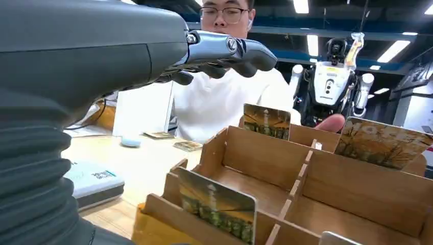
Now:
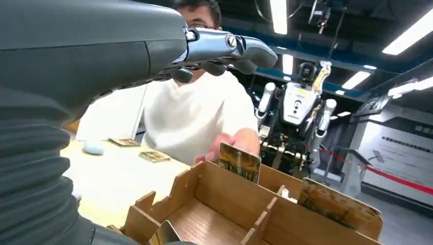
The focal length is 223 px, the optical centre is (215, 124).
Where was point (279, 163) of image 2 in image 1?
hidden
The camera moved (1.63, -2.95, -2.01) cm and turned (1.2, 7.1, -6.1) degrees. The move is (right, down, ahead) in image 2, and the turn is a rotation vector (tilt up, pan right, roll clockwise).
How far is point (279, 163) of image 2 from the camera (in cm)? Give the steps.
In image 1: hidden, so can't triangulate
Depth: about 213.6 cm
